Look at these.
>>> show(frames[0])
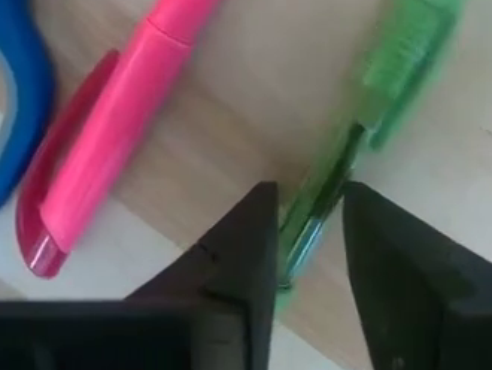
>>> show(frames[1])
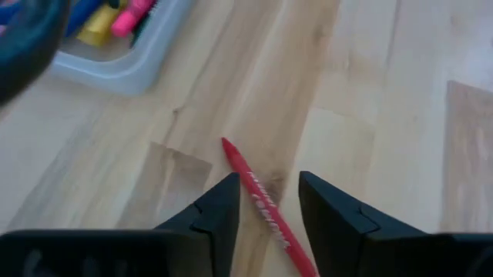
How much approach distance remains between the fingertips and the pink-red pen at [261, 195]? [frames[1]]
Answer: 2.5 centimetres
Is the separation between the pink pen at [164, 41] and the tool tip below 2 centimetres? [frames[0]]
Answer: nope
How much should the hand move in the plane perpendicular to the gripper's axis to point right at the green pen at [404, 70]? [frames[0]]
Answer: right: 1.8 centimetres and up: 3.0 centimetres
